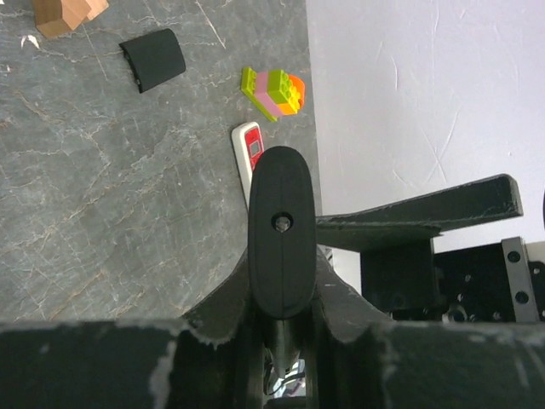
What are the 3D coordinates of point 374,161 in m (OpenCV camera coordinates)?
(0.214, -0.090, 0.764)

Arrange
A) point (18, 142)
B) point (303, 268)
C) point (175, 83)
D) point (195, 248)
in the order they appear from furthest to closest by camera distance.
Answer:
1. point (195, 248)
2. point (175, 83)
3. point (18, 142)
4. point (303, 268)

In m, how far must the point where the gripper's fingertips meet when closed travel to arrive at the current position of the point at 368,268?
0.10

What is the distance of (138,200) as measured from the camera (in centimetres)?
30.7

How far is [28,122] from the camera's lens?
22.7cm

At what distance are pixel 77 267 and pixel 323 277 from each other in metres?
0.21

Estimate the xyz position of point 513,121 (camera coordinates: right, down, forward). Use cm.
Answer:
(44.5, -15.4, 65.4)

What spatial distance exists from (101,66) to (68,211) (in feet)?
0.36

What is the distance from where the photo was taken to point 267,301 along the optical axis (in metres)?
0.08

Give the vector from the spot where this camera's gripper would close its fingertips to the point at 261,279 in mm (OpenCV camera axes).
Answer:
(-8, -3, -71)

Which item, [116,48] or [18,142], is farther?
[116,48]

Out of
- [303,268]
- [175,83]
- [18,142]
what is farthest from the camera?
[175,83]

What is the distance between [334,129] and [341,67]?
0.12 m

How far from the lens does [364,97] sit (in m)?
0.75

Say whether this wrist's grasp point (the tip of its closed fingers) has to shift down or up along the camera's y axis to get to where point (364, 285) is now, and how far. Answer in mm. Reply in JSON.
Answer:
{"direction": "down", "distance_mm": 31}

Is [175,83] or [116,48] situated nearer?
[116,48]

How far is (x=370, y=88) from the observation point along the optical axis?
737 mm

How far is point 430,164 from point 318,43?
33.9cm

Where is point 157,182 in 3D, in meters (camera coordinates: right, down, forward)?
(-0.101, -0.019, 0.327)

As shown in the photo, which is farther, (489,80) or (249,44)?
(489,80)

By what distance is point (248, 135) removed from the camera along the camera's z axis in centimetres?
45.4

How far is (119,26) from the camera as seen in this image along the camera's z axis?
0.960 ft

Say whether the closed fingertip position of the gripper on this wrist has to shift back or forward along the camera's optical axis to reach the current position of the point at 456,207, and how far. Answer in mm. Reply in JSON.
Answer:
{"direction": "forward", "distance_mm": 29}

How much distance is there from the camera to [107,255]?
0.28 m

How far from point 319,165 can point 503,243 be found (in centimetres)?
63.4

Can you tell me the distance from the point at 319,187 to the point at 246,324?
725mm

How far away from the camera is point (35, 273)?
22.9 centimetres
